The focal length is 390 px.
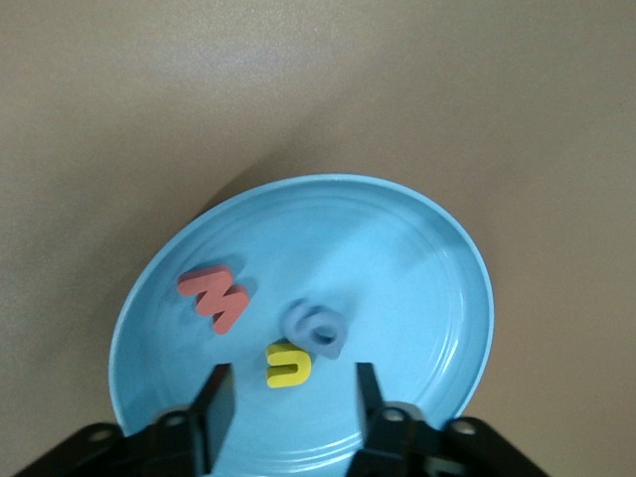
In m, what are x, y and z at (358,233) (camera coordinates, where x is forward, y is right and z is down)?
(0.196, 0.019, -0.004)

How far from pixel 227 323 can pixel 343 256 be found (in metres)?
0.067

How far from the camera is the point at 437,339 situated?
22.7cm

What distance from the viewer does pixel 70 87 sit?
0.498 ft

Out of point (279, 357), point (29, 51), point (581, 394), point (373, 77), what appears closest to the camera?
point (29, 51)

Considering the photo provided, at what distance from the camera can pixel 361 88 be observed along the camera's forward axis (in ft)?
0.588

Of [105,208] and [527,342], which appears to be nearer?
[105,208]

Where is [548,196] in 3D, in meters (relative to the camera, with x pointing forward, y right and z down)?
(0.225, 0.134, -0.026)

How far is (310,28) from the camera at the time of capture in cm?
16.6

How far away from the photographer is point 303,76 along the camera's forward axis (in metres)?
0.171

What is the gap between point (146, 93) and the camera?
159 mm

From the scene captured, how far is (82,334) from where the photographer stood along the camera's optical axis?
18.4cm

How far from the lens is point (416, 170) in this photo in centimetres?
19.9

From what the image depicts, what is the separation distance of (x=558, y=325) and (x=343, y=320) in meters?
0.160

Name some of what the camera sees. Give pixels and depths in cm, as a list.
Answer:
- sky blue plate [428,257]: 20.6 cm
- yellow letter [288,366]: 21.0 cm
- greyish-blue letter [315,326]: 20.8 cm
- red letter [215,297]: 18.4 cm

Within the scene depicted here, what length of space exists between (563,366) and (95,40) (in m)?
0.339

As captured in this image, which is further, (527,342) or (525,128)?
(527,342)

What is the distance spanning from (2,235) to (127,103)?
0.078m
